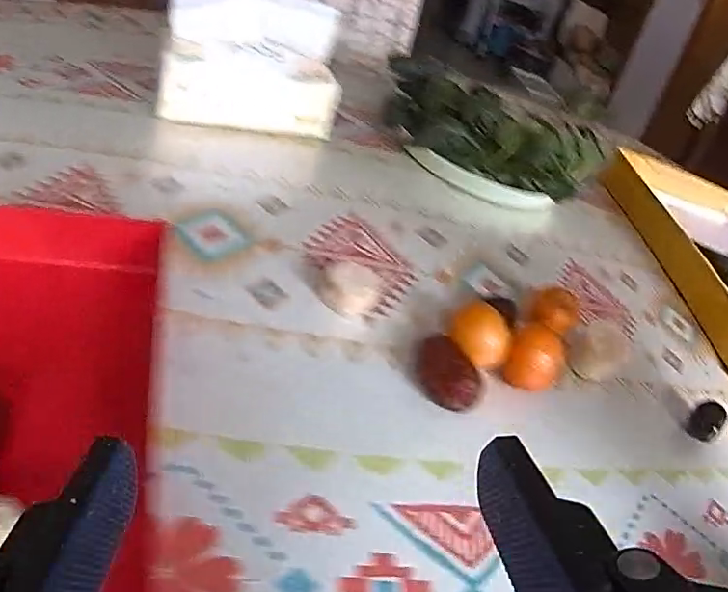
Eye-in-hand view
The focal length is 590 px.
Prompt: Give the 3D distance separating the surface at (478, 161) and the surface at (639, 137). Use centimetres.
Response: That's roughly 277.3 centimetres.

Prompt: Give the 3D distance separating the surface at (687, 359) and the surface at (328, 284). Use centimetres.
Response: That's roughly 28.7 centimetres.

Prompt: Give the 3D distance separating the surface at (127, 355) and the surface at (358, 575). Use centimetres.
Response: That's roughly 14.0 centimetres.

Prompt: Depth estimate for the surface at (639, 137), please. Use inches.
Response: It's roughly 109.9 inches from the lens.

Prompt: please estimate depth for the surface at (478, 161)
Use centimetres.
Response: Its depth is about 48.0 centimetres.

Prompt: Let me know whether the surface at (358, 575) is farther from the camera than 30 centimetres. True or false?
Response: False

